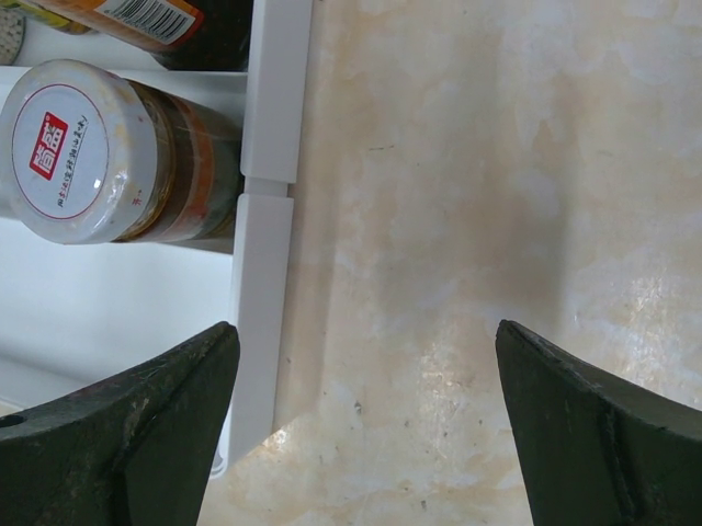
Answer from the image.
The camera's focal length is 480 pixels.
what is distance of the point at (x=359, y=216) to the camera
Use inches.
9.1in

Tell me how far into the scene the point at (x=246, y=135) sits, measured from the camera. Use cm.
20.3cm

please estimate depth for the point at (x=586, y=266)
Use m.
0.195m

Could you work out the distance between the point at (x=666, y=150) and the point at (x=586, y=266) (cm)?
5.5cm

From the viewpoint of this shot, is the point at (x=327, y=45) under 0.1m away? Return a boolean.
false

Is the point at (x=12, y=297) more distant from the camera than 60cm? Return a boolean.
false

